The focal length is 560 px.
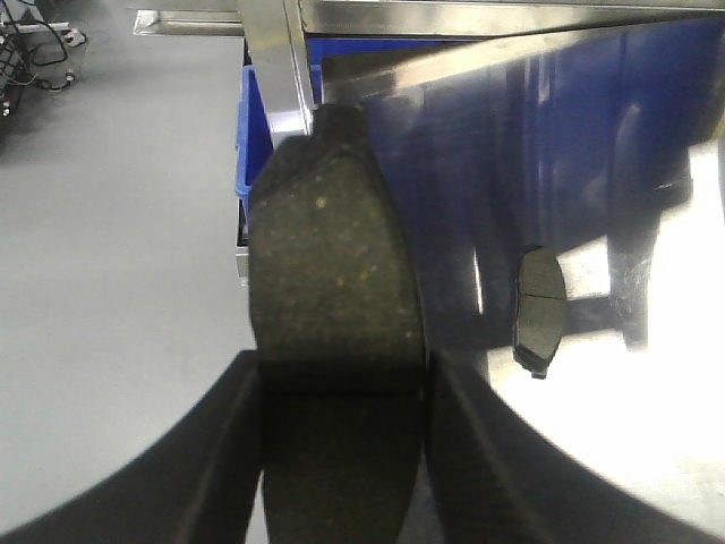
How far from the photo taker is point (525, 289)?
0.43 metres

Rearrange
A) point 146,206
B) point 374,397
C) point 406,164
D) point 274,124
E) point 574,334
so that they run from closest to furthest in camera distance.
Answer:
point 374,397
point 574,334
point 406,164
point 274,124
point 146,206

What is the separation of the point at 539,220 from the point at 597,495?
1.411 ft

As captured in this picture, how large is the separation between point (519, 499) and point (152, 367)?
130.4 centimetres

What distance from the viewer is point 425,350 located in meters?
0.11

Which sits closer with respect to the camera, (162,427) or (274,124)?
(274,124)

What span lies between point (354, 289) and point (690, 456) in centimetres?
34.5

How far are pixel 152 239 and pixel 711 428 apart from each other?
53.60 inches

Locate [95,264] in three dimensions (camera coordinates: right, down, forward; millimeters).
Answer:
(-647, 38, 1452)

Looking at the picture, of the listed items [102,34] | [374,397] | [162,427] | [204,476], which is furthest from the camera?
[102,34]

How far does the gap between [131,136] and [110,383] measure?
0.82 metres

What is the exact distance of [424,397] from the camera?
0.11 meters

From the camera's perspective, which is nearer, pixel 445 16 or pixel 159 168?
pixel 445 16

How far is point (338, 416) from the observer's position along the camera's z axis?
11.4cm

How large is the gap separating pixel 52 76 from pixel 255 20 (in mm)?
1640

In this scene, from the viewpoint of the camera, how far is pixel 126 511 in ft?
0.22

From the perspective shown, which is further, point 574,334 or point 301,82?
point 301,82

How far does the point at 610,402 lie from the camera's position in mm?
376

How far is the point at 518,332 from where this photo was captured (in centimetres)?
40.8

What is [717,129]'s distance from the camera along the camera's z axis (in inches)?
20.86

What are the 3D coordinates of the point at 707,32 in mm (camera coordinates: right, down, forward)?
(406, -245, 630)

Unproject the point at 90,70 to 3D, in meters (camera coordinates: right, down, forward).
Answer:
(-0.886, -0.619, 1.950)

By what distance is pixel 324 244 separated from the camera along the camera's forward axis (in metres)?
0.11
